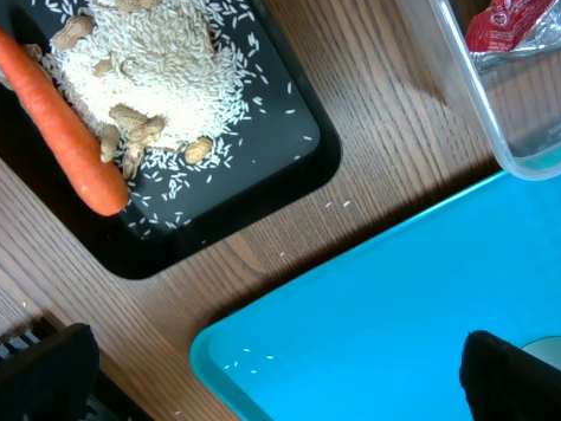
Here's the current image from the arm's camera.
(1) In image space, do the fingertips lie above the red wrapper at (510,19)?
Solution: No.
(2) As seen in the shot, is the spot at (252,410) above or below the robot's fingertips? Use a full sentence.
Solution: The spot at (252,410) appears below the robot's fingertips in the shot.
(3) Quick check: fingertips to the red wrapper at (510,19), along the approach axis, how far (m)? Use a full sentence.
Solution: Along where the gripper points, the separation between its tips and the red wrapper at (510,19) is 0.148 meters.
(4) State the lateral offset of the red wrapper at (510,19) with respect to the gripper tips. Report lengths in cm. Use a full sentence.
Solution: The left/right gap between the gripper fingers and the red wrapper at (510,19) measures 11.9 centimeters to the right.
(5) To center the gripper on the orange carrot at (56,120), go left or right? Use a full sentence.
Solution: To bring the tool in line with the orange carrot at (56,120), nudge it left.
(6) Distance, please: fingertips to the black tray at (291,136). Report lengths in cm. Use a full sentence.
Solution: From the fingertips, the distance to the black tray at (291,136) comes to 19.3 centimeters.
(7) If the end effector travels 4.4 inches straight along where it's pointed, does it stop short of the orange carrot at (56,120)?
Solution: yes
